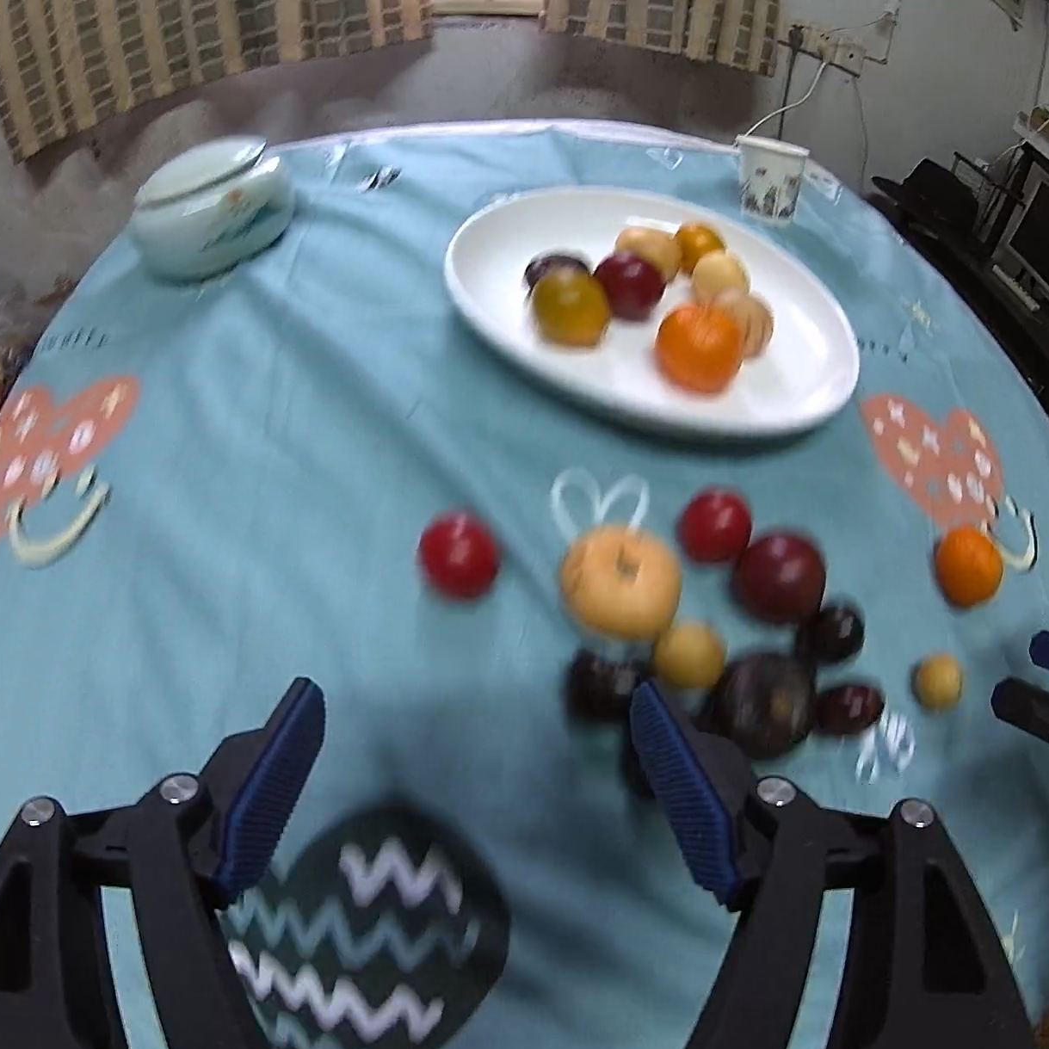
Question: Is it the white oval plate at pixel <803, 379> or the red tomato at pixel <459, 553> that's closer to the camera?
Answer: The red tomato.

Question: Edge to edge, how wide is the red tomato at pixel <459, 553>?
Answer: 28 mm.

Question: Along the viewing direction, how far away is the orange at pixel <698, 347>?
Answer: 227 mm.

